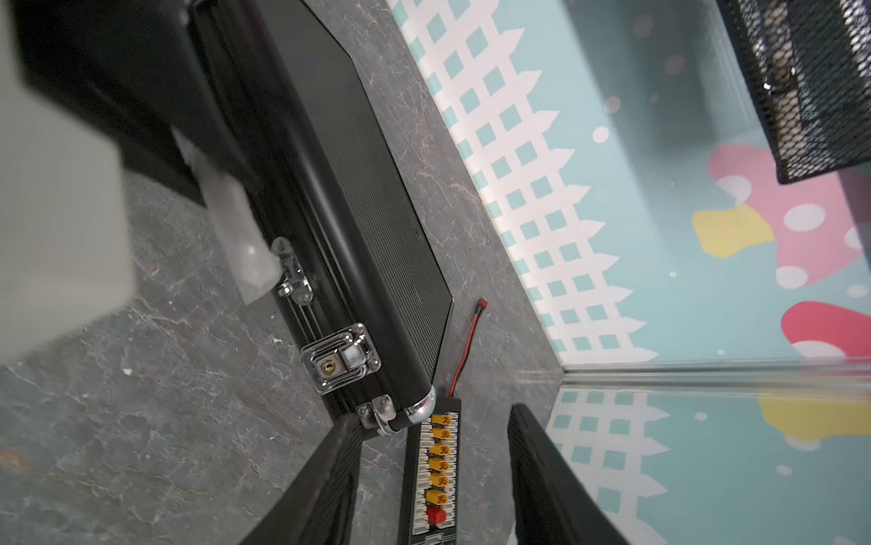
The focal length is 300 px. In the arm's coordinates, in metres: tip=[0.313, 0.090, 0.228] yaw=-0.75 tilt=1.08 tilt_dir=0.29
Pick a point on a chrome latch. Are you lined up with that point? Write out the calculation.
Chrome latch: at (340, 358)
Spot straight below the gripper: (241, 413)
Error right in the picture ~ 0.003 m
Error up in the picture ~ 0.029 m
Picture right, in the arm's axes = (cos(yaw), sin(yaw)) = (cos(-0.75), sin(-0.75)) = (0.732, -0.682)
Picture up, in the arm's axes = (-sin(yaw), cos(yaw)) = (0.682, 0.732)
Move = error right * picture right + error up * picture up = 0.003 * (0.732, -0.682) + 0.029 * (0.682, 0.732) = (0.022, 0.019) m
Goal = tip + move = (0.313, 0.090) + (0.022, 0.019) = (0.335, 0.109) m
Distance to move = sqrt(0.022**2 + 0.019**2) = 0.029 m
Lined up (within 0.02 m)? 0.029 >= 0.02, so no
